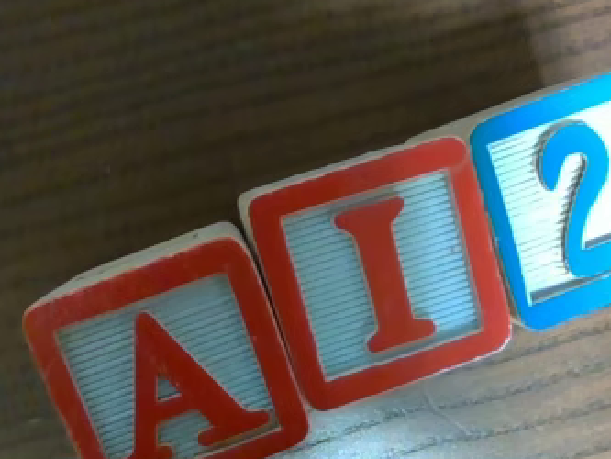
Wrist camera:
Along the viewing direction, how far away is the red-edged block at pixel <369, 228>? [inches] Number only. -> 3.0
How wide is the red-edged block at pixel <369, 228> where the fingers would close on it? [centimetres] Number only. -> 3.0
